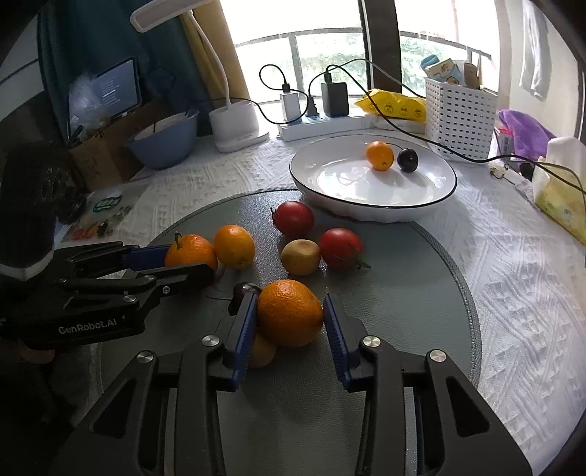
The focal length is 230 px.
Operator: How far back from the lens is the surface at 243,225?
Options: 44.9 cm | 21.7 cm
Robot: 21.7 cm
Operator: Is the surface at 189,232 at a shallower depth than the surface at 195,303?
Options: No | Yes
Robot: No
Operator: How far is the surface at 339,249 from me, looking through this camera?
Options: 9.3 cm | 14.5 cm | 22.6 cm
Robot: 14.5 cm
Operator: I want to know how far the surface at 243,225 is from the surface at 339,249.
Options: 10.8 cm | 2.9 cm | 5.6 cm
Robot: 10.8 cm
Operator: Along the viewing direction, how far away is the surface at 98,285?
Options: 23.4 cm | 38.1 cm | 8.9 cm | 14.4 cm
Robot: 8.9 cm
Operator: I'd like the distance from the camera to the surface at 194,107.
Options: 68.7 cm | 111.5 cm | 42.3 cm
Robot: 42.3 cm
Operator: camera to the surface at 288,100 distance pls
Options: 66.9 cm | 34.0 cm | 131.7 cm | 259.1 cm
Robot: 34.0 cm
